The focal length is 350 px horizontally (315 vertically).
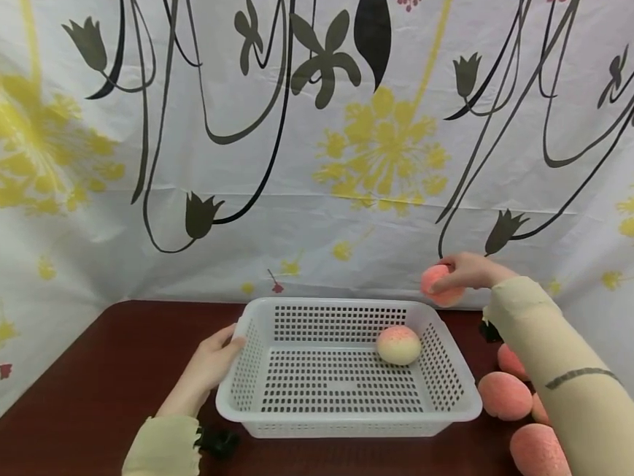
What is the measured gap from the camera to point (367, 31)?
1.731 feet

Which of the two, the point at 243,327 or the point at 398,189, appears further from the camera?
the point at 398,189

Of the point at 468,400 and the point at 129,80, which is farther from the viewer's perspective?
the point at 129,80

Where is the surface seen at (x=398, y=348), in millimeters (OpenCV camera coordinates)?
(141, 213, 595)

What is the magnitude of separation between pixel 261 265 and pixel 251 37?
0.45 meters

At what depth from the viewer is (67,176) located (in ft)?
1.88

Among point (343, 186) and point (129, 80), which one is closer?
point (129, 80)

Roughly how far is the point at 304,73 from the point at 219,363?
49.3cm

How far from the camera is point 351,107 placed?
579mm

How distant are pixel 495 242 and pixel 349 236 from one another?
0.981ft

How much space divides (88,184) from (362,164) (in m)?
0.46

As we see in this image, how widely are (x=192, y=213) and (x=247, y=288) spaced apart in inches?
8.38

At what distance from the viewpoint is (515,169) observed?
24.27 inches

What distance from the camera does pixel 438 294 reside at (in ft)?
1.83

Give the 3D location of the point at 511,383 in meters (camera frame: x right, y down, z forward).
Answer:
(0.300, 0.250, 0.517)

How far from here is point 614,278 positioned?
63.1 centimetres

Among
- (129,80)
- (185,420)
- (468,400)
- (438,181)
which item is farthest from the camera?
(438,181)

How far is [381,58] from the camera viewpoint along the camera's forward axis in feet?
1.79

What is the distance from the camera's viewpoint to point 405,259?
70.5 cm

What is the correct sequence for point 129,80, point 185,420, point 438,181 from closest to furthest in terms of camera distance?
point 185,420
point 129,80
point 438,181

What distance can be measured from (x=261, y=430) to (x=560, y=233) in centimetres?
68.5

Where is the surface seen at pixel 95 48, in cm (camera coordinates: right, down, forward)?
(-30.9, -29.4, 51.3)

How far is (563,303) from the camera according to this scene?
2.416ft
